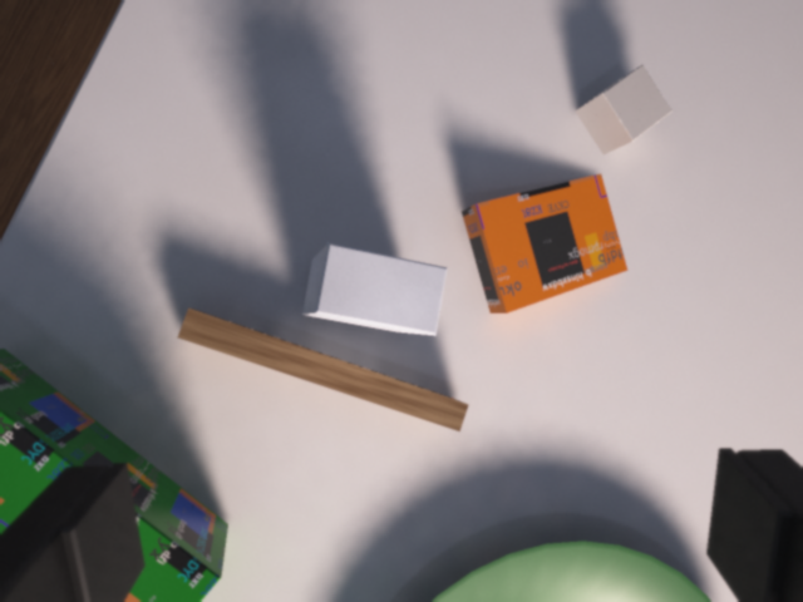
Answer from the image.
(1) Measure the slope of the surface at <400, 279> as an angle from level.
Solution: Around 0 deg.
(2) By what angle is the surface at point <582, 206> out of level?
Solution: Around 15 deg.
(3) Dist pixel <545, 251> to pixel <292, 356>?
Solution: Around 5.5 inches.
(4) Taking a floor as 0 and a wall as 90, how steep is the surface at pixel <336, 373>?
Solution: Around 0 deg.
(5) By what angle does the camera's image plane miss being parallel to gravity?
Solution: Around 77 deg.
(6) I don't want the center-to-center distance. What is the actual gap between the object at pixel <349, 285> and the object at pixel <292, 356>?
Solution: Around 0.6 inches.
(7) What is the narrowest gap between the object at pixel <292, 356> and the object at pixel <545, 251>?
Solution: Around 1.9 inches.
